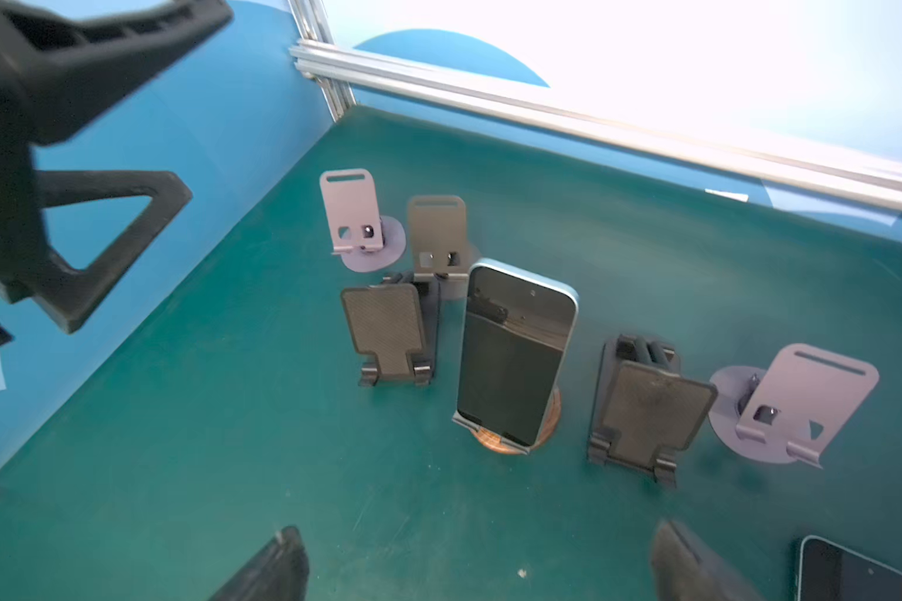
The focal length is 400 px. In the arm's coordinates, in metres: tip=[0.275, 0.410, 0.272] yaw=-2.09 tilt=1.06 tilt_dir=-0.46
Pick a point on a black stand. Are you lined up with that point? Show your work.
Black stand: pixel (650, 407)
Going straight down, the gripper lands at: (500, 584)
Gap right in the image ≈ 0.117 m
Gap up in the image ≈ 0.100 m
Image right, in the arm's axes = (cos(yaw), sin(yaw)) = (cos(-2.09), sin(-2.09)) = (-0.496, -0.868)
Image up, in the arm's axes = (-sin(yaw), cos(yaw)) = (0.868, -0.496)
Move = gap right × image right + gap up × image up = 0.117 × (-0.496, -0.868) + 0.100 × (0.868, -0.496) = (0.029, -0.151) m
Goal = tip + move = (0.275, 0.410) + (0.029, -0.151) = (0.304, 0.259) m
Distance to move = √(0.029² + (-0.151)²) = 0.154 m
Lined up (within 0.02 m)? 0.154 ≥ 0.02, so no
